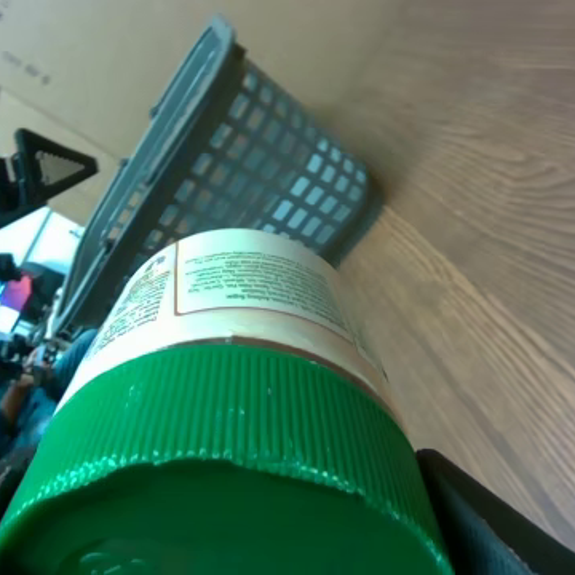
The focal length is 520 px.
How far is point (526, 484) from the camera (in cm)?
35.7
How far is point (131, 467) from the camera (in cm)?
6.4
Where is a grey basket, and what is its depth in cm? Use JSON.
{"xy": [235, 166], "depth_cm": 56.7}
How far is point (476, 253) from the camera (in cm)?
49.1
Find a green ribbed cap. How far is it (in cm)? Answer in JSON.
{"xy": [226, 462], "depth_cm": 6.3}
